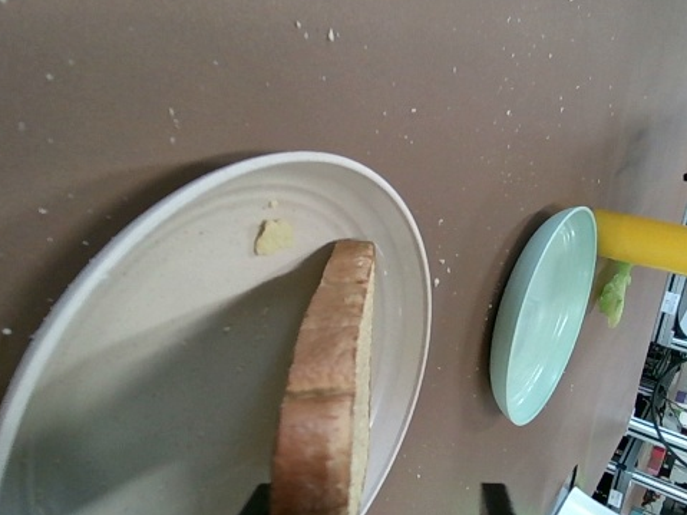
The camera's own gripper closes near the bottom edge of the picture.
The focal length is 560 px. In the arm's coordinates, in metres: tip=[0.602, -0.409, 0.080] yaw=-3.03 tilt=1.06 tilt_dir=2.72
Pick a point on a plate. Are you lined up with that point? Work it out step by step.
Plate: at (548, 287)
Spot straight below the gripper: (207, 412)
Offset right in the image ≈ 0.349 m
Offset up in the image ≈ -0.119 m (measured parallel to the ground, though from here the point appears above the landing spot)
Image right, in the arm's axes = (cos(yaw), sin(yaw)) = (cos(-3.03), sin(-3.03)) = (-0.994, -0.111)
Image up, in the arm's axes = (-sin(yaw), cos(yaw)) = (0.111, -0.994)
Move = offset right × image right + offset up × image up = 0.349 × (-0.994, -0.111) + (-0.119) × (0.111, -0.994) = (-0.360, 0.080) m
Goal = tip + move = (0.602, -0.409) + (-0.360, 0.080) = (0.242, -0.329) m
Distance to move = √((-0.360)² + 0.080²) = 0.369 m
Lined up (within 0.02 m)? 0.369 ≥ 0.02, so no
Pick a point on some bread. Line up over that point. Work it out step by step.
Bread: at (321, 436)
Spot straight below the gripper: (207, 412)
Offset right in the image ≈ -0.017 m (measured parallel to the ground, though from here the point appears right of the landing spot)
Offset up in the image ≈ 0.043 m (measured parallel to the ground, though from here the point appears below the landing spot)
Image right, in the arm's axes = (cos(yaw), sin(yaw)) = (cos(-3.03), sin(-3.03)) = (-0.994, -0.111)
Image up, in the arm's axes = (-sin(yaw), cos(yaw)) = (0.111, -0.994)
Move = offset right × image right + offset up × image up = -0.017 × (-0.994, -0.111) + 0.043 × (0.111, -0.994) = (0.022, -0.041) m
Goal = tip + move = (0.602, -0.409) + (0.022, -0.041) = (0.624, -0.450) m
Distance to move = √(0.022² + (-0.041)²) = 0.047 m
Lined up before the move (within 0.02 m)? 0.047 ≥ 0.02, so no
